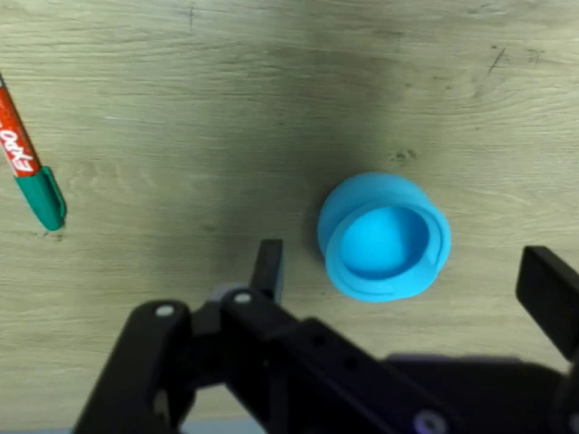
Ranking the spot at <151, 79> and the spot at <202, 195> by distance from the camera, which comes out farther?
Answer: The spot at <202, 195>
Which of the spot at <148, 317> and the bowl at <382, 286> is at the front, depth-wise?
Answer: The spot at <148, 317>
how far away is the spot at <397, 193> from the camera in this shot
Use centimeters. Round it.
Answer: 34 cm
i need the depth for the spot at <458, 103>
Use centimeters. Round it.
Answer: 36 cm
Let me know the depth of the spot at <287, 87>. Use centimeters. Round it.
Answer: 34 cm
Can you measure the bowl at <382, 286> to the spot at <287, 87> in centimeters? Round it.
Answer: 18 cm
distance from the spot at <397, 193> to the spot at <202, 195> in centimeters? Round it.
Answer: 16 cm
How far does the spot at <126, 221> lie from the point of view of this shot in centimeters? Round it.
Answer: 38 cm
